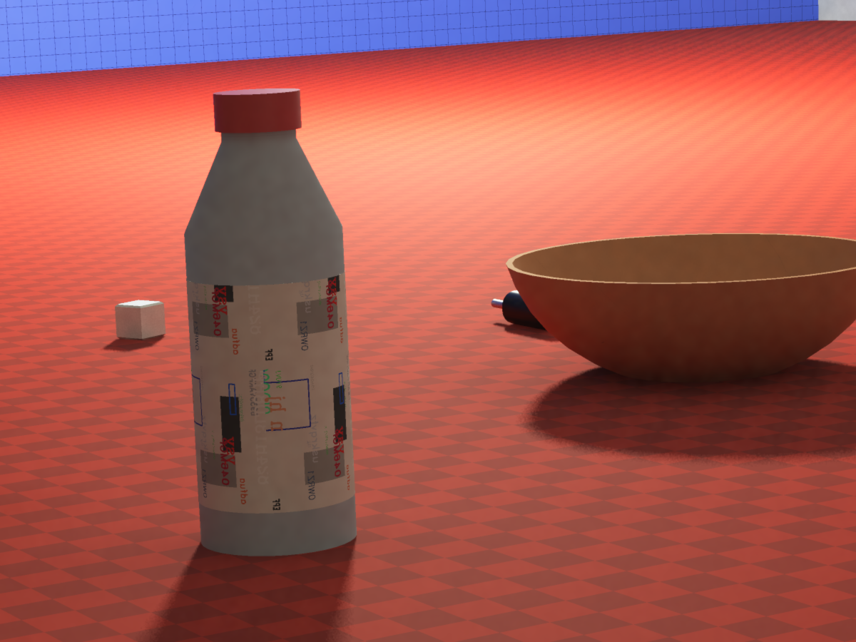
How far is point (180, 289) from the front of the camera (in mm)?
1576

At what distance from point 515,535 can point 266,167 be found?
0.15m

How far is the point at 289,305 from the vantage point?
880 millimetres

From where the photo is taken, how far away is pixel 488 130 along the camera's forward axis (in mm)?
2696

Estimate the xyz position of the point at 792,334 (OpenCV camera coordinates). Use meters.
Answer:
(0.162, 0.006, 1.160)

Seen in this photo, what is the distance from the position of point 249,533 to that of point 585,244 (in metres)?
0.44

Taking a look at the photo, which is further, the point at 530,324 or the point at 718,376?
the point at 530,324

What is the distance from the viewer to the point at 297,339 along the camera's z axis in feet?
2.90

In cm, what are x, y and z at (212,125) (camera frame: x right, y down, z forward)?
(-24.3, -22.0, 293.0)

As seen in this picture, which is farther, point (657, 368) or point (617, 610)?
point (657, 368)

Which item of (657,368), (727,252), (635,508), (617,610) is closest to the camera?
(617,610)

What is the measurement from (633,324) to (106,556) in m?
0.33

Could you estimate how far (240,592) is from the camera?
33.22 inches

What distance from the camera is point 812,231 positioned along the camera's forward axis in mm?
1732

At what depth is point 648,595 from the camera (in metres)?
0.82

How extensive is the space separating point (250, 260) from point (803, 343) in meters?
0.37

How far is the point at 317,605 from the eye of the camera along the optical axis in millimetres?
824
